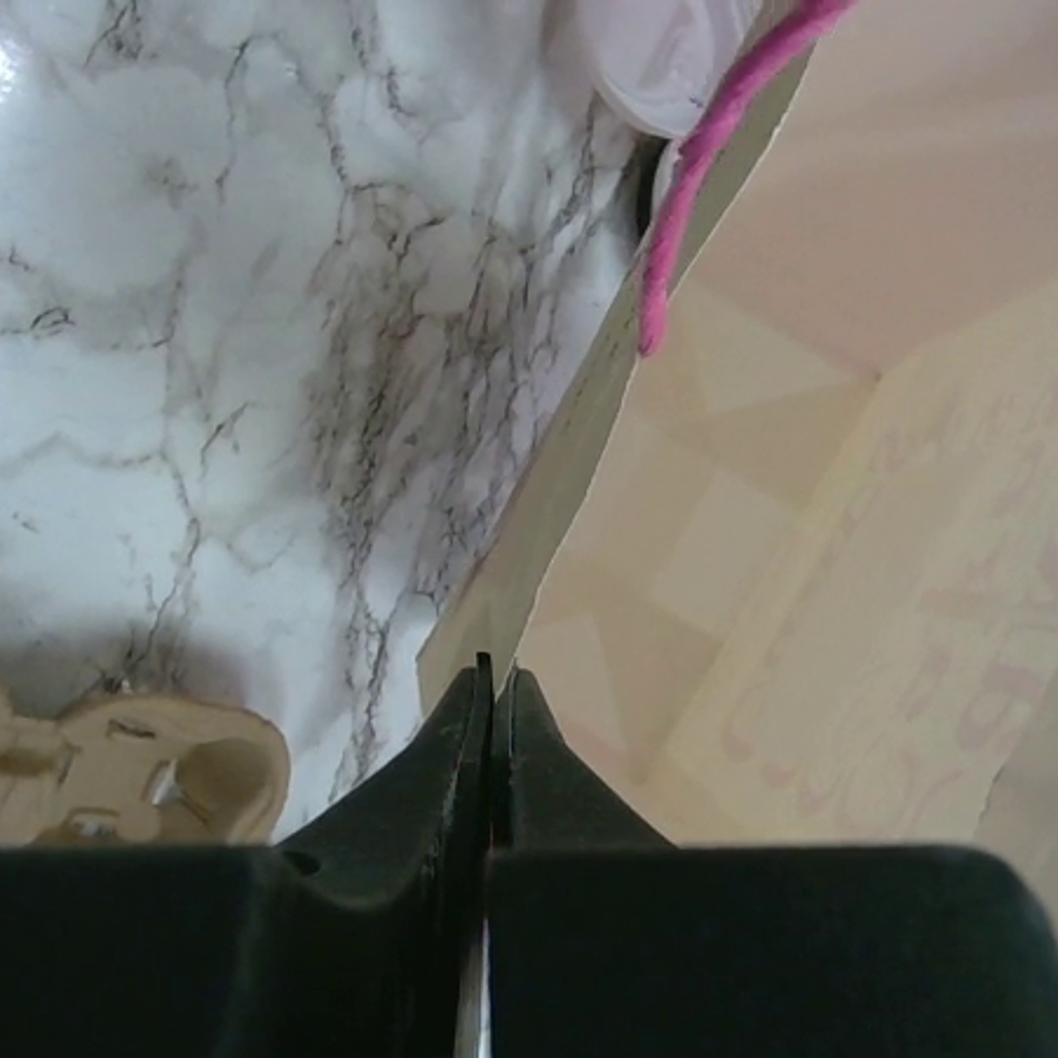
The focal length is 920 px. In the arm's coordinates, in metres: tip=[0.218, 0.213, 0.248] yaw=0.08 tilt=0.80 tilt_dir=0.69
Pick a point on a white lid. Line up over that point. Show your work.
White lid: at (660, 57)
Going straight down, the gripper lands at: (64, 402)
Gap right in the image ~ 0.276 m
Gap up in the image ~ 0.111 m
Image right, in the arm's axes = (cos(yaw), sin(yaw)) = (cos(0.08), sin(0.08)) = (0.997, 0.080)
Image up, in the arm's axes = (-sin(yaw), cos(yaw)) = (-0.080, 0.997)
Move = gap right * image right + gap up * image up = 0.276 * (0.997, 0.080) + 0.111 * (-0.080, 0.997) = (0.266, 0.133) m
Target = tip + move = (0.218, 0.213) + (0.266, 0.133) = (0.484, 0.346) m
Length of the move = sqrt(0.266**2 + 0.133**2) = 0.297 m
Lined up before the move (within 0.02 m)? 0.297 >= 0.02, so no
